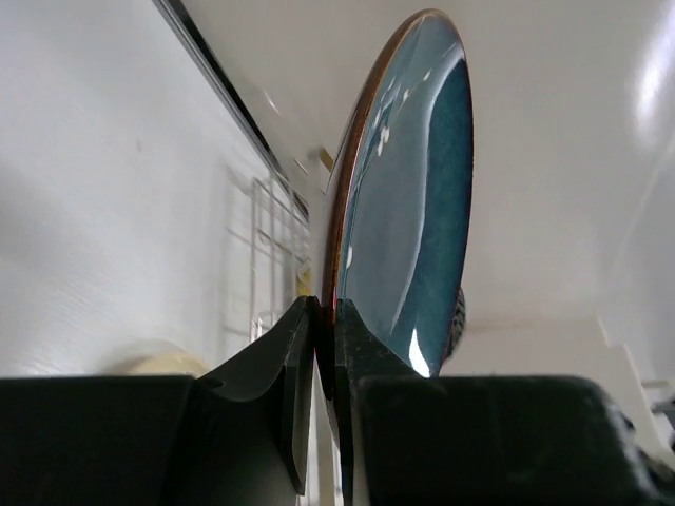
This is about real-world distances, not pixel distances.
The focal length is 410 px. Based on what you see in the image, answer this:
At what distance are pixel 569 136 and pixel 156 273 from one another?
0.563 meters

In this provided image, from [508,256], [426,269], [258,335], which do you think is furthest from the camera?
[508,256]

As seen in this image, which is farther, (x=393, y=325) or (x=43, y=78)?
(x=43, y=78)

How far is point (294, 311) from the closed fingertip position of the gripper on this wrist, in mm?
26

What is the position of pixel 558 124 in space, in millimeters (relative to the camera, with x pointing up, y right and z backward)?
(184, 299, -562)

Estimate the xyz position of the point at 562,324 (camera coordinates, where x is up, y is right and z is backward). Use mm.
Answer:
(-160, 545, -1005)

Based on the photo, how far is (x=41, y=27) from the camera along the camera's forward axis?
27.5cm

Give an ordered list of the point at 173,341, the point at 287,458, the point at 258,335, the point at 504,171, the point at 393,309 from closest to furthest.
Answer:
1. the point at 287,458
2. the point at 393,309
3. the point at 173,341
4. the point at 258,335
5. the point at 504,171

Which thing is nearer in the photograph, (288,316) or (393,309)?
(288,316)

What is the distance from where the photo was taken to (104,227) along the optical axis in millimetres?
295

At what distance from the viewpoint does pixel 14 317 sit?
22.7 centimetres

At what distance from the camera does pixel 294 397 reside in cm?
7.7

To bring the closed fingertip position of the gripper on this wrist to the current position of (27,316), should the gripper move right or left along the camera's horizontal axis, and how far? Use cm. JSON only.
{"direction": "left", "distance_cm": 17.3}

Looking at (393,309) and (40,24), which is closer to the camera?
(393,309)

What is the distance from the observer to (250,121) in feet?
1.794

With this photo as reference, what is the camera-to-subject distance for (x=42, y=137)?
0.856ft

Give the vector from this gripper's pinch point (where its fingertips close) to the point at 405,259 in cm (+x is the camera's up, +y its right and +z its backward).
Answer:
(1.6, 4.2, -8.2)

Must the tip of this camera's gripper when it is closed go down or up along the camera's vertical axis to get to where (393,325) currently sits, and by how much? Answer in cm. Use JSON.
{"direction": "down", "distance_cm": 2.1}

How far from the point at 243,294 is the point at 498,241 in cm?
53.2

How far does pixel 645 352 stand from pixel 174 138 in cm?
138.6

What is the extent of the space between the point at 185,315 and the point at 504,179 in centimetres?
52.2

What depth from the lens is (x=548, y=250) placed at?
0.804m

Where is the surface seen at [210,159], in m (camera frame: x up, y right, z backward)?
(0.106, -0.139, -0.439)

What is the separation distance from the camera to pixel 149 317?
0.320m

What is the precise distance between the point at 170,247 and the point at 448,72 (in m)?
0.265

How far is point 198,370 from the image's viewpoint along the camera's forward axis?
13.84 inches

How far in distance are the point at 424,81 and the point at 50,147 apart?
0.785 ft
